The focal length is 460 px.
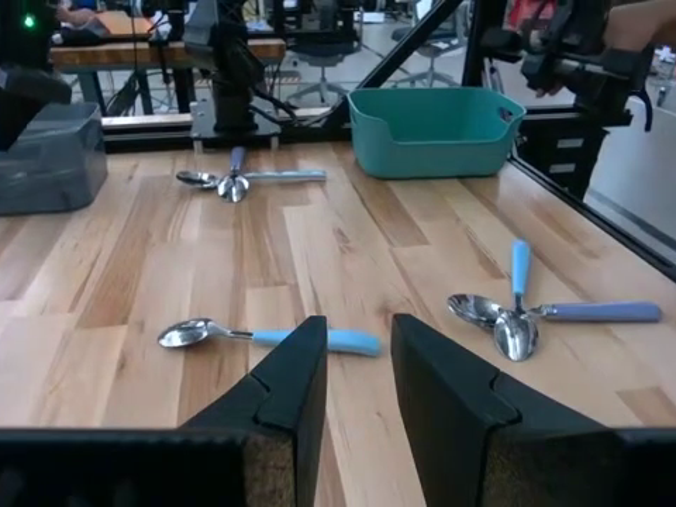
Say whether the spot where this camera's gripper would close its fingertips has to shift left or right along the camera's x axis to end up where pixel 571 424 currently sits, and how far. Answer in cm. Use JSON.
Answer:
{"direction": "right", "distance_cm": 2.3}

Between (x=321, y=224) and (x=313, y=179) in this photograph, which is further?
(x=313, y=179)

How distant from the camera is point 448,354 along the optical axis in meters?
0.083

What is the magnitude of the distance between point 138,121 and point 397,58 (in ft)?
1.349

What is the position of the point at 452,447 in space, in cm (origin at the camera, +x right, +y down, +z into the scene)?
(1.8, 3.0, 7.1)

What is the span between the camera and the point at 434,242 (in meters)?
0.443

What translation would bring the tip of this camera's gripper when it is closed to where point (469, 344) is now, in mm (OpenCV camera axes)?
(87, 44, 216)

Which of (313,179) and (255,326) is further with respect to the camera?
(313,179)

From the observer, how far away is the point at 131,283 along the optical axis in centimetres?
37.8

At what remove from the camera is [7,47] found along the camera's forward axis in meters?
0.378

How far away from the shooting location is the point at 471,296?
0.359m

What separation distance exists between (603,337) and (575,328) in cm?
1.9

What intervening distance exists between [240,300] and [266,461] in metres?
0.336

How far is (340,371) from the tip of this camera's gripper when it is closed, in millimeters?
201

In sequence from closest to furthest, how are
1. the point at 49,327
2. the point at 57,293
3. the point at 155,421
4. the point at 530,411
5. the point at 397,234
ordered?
1. the point at 530,411
2. the point at 155,421
3. the point at 49,327
4. the point at 57,293
5. the point at 397,234

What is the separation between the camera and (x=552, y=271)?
40.6 cm

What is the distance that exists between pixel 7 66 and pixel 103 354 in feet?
0.861

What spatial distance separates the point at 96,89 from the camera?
1.587m

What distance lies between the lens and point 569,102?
31.74 inches

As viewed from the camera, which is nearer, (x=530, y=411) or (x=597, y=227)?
(x=530, y=411)

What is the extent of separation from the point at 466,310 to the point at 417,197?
0.713ft

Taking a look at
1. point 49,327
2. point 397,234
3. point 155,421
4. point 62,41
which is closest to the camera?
point 155,421

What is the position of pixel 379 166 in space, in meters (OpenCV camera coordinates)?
(0.050, -0.105, 0.555)

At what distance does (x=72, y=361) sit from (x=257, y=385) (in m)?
0.294

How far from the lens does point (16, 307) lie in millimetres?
347

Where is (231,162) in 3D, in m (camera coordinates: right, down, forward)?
(-0.138, -0.118, 0.590)

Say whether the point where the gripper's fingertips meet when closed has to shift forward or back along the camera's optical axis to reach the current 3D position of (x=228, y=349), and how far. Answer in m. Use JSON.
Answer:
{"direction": "forward", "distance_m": 0.206}
